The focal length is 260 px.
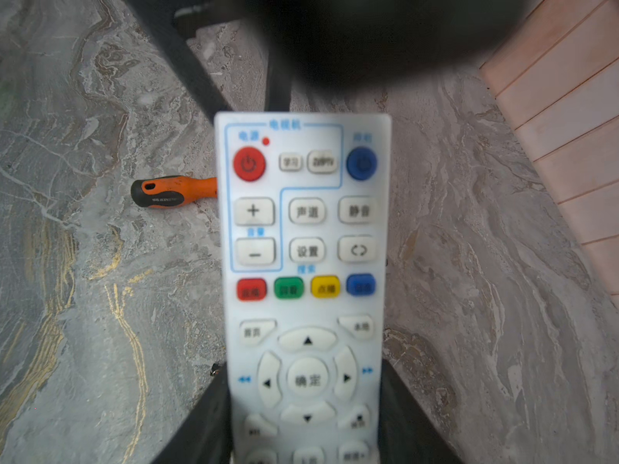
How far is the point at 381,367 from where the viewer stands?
82mm

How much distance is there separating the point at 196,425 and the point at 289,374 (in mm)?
26

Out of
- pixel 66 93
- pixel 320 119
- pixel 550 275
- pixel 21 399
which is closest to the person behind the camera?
pixel 320 119

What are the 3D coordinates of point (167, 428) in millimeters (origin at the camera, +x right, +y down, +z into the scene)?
(-123, 159, 222)

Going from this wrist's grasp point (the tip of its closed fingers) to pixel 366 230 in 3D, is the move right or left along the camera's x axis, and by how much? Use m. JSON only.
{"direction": "right", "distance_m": 0.020}

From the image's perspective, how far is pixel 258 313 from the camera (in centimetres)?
7.5

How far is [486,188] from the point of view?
396mm

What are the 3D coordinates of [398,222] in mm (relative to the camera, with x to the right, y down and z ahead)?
(114, -12, 341)

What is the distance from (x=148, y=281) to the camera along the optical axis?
0.25m

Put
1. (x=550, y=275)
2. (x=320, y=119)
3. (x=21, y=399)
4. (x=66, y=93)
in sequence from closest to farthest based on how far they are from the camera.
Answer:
(x=320, y=119)
(x=21, y=399)
(x=66, y=93)
(x=550, y=275)

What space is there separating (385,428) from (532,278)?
401mm

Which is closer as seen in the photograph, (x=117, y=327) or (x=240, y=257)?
(x=240, y=257)

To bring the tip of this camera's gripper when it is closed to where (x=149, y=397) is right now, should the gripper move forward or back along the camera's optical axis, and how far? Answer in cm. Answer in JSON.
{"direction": "forward", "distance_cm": 13.1}

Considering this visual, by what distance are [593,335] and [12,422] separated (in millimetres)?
635

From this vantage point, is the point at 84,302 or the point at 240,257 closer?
the point at 240,257

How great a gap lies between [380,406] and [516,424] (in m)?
0.33

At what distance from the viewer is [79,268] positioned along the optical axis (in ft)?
0.79

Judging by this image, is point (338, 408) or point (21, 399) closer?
point (338, 408)

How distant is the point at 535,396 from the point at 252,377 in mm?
393

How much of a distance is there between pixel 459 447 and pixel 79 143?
0.51 m

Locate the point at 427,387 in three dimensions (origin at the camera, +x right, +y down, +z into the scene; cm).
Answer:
(12.7, 15.7, 28.6)

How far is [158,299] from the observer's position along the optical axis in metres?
0.25

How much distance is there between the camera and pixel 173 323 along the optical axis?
0.808 feet

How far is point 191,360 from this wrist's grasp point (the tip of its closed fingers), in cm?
19.2

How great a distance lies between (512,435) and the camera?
293 millimetres

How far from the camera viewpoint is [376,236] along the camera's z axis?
2.99 inches

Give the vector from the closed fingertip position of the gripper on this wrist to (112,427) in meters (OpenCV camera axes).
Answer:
(-0.161, 0.104, 0.119)
